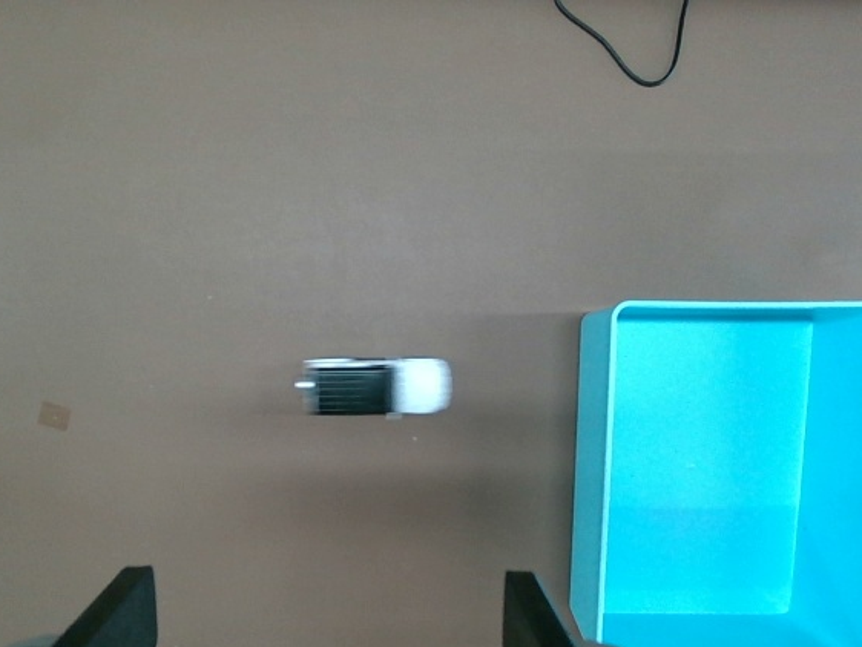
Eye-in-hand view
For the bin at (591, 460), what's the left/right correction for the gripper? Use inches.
Right: 8.1 inches.
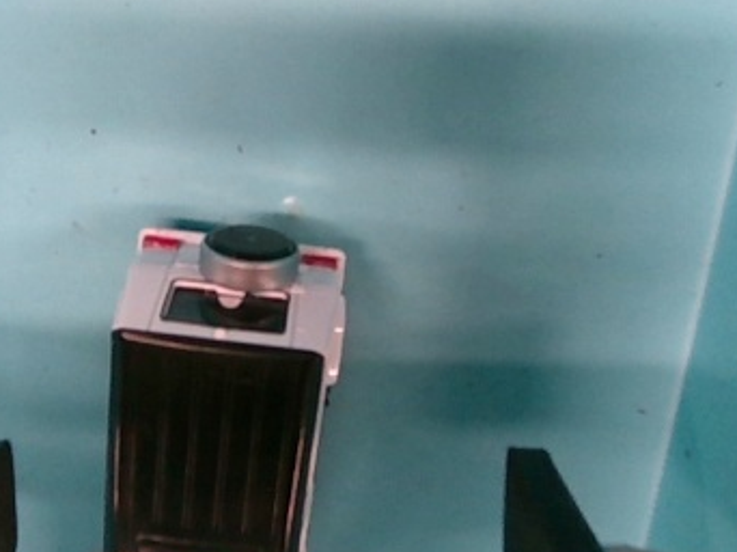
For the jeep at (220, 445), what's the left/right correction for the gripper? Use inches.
Left: 0.4 inches.
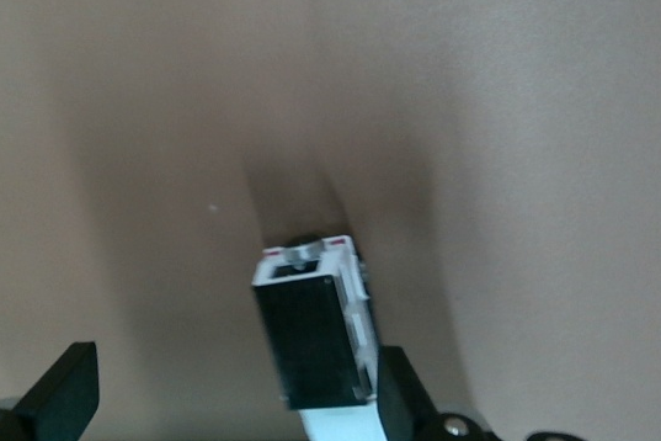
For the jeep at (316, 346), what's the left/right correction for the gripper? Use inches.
Right: 1.3 inches.
